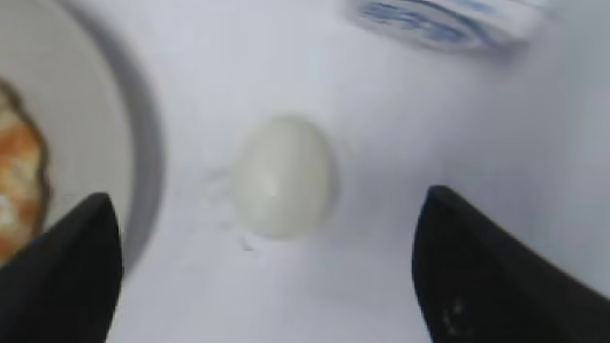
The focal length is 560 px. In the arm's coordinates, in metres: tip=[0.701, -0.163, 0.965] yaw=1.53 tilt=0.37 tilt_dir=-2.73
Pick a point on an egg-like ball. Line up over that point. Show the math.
Egg-like ball: pixel (286, 176)
Going straight down, the gripper lands at: (320, 133)
Error right in the picture ≈ -0.018 m
Error up in the picture ≈ -0.023 m
Picture right, in the arm's axes = (cos(yaw), sin(yaw)) = (cos(1.53), sin(1.53)) = (0.041, 0.999)
Picture up, in the arm's axes = (-sin(yaw), cos(yaw)) = (-0.999, 0.041)
Move = error right × picture right + error up × picture up = -0.018 × (0.041, 0.999) + (-0.023) × (-0.999, 0.041) = (0.022, -0.019) m
Goal = tip + move = (0.701, -0.163) + (0.022, -0.019) = (0.723, -0.182) m
Distance to move = √(0.022² + (-0.019)²) = 0.029 m
Lined up before moving (within 0.02 m)? 0.029 ≥ 0.02, so no
